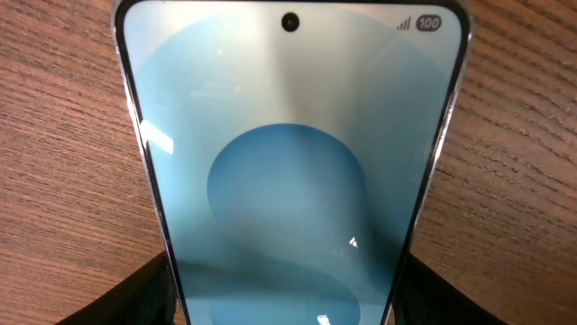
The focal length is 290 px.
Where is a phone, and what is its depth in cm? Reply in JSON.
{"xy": [291, 94], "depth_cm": 6.3}
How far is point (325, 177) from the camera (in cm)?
7.0
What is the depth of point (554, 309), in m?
0.108
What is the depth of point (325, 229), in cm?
7.6
